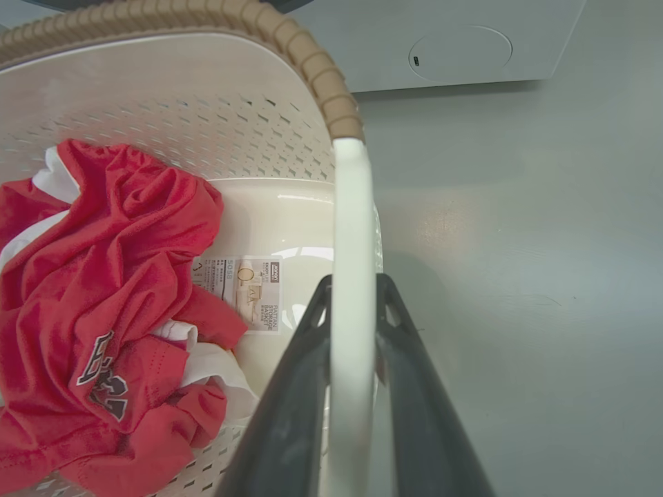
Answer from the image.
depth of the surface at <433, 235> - 276 mm
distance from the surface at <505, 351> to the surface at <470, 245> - 87 mm
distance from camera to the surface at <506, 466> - 221 mm
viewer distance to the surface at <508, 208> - 263 mm
